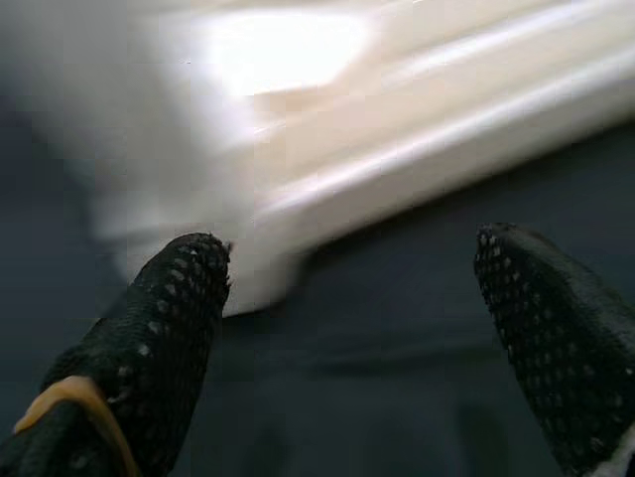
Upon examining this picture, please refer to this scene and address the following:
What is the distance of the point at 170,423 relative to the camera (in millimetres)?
62

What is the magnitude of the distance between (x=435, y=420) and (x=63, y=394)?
0.123 meters

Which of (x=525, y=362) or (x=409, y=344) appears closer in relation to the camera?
(x=525, y=362)

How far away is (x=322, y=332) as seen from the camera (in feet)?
0.545

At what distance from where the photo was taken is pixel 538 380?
7.2 cm

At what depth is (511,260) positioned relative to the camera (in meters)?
0.082

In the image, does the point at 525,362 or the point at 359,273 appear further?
the point at 359,273

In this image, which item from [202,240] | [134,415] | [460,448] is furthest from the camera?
[460,448]

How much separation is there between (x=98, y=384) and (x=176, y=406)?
1.3 centimetres

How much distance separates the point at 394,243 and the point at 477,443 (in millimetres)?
86

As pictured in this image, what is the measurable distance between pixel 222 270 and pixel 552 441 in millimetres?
71

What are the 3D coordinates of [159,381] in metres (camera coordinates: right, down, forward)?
(-0.025, 0.022, 0.061)

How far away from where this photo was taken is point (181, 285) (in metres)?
0.074

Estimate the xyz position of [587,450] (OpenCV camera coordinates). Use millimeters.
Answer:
(41, 33, 61)

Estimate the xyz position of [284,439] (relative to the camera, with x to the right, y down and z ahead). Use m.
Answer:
(-0.012, 0.071, 0.140)

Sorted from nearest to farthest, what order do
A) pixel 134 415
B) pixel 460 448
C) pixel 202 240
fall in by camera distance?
1. pixel 134 415
2. pixel 202 240
3. pixel 460 448

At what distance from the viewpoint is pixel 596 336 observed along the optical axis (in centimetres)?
6.0

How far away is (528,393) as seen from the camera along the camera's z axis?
7.5 cm

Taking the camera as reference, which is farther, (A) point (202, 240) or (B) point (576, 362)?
(A) point (202, 240)

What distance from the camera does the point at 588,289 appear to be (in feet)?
0.222

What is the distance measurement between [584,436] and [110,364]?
7.2 centimetres

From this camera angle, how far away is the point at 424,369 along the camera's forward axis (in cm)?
15.4

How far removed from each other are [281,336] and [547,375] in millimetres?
111
